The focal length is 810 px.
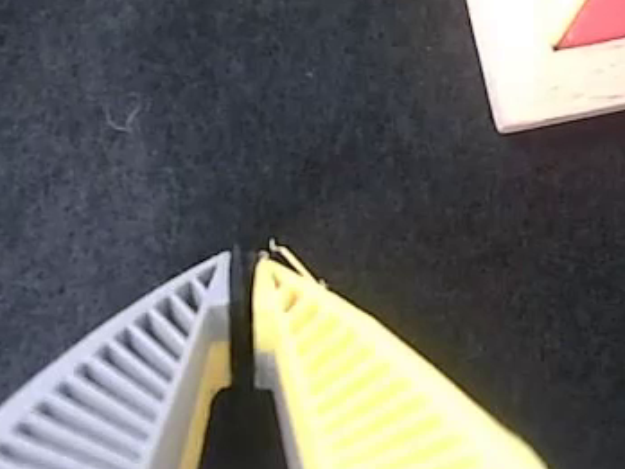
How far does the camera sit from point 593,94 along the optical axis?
0.130 meters

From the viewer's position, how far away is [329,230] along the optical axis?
13.4 centimetres

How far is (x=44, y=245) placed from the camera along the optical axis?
0.445ft

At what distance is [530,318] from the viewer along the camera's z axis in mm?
132

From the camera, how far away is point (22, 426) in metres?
0.091

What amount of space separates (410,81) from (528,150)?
0.072ft

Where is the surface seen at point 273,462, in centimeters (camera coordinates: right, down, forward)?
(-0.6, 3.5, 13.3)

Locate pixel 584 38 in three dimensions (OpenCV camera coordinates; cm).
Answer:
(4.3, -3.1, 13.0)

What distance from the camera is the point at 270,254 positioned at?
13.4 centimetres

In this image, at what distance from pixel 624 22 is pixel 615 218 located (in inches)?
1.22

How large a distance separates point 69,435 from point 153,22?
7.3 centimetres

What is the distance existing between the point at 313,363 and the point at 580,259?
52mm

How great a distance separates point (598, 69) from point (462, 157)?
2.5 cm

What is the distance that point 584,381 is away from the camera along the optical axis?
13.2 cm

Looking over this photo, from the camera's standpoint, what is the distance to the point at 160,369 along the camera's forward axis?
105 mm

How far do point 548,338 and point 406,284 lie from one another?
23 mm

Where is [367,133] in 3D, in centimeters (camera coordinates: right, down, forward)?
(0.9, -1.6, 13.3)

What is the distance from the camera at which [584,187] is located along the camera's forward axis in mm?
132
